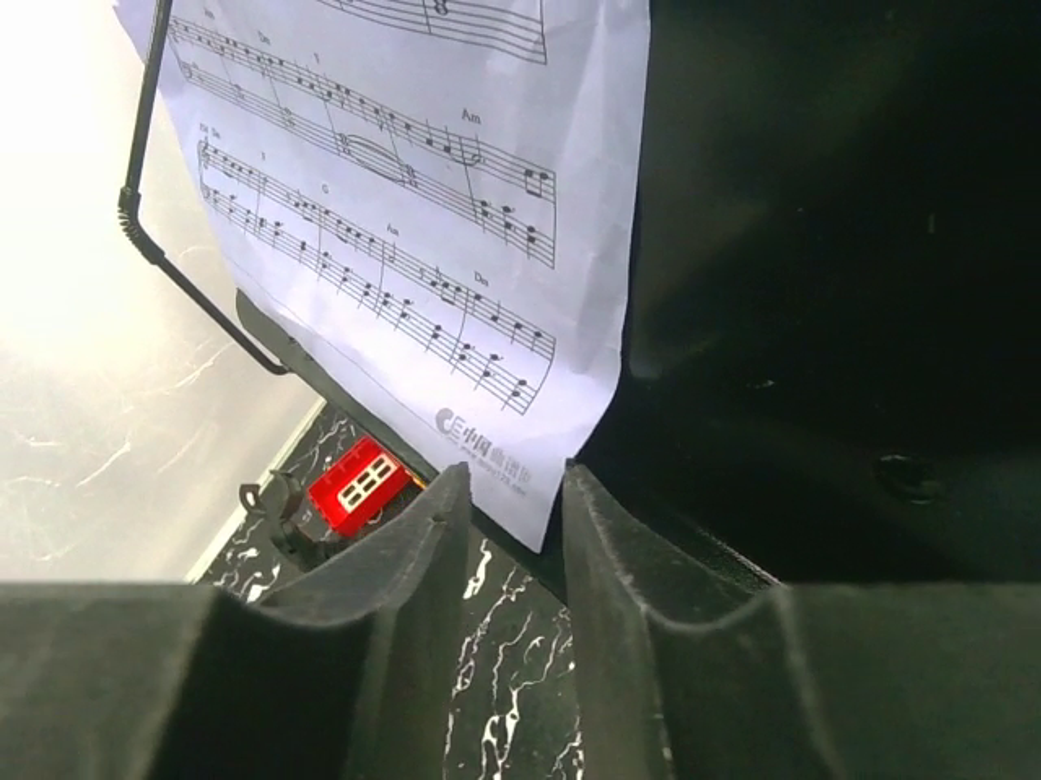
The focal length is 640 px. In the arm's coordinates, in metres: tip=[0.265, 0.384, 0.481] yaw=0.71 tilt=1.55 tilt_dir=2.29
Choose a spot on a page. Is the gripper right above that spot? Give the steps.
Page: pixel (413, 166)
Where the gripper would land: (526, 509)
Gap right in the picture ≈ -0.013 m
Gap up in the picture ≈ 0.054 m
Picture right, in the arm's axes = (cos(yaw), sin(yaw)) = (cos(0.71), sin(0.71)) = (0.758, 0.652)
Picture up, in the arm's axes = (-sin(yaw), cos(yaw)) = (-0.652, 0.758)
Move = gap right × picture right + gap up × picture up = -0.013 × (0.758, 0.652) + 0.054 × (-0.652, 0.758) = (-0.045, 0.032) m
Goal = tip + move = (0.265, 0.384) + (-0.045, 0.032) = (0.220, 0.416) m
Length of the move = √((-0.045)² + 0.032²) = 0.055 m
Lined up (within 0.02 m)? 0.055 ≥ 0.02, so no
